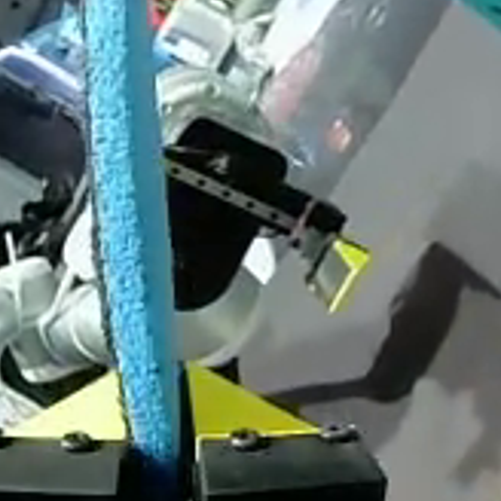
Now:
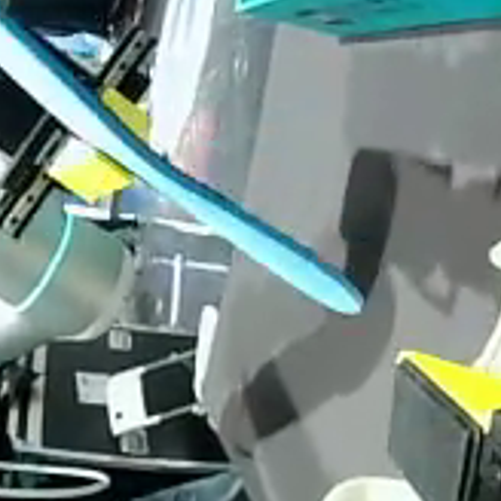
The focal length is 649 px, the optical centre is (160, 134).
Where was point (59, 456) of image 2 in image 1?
hidden
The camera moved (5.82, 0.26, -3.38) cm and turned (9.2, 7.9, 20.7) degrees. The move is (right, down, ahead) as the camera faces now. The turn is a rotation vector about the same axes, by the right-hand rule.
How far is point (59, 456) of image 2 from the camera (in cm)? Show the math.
Same point in image 1: hidden, so can't triangulate
Depth ≈ 202.2 cm
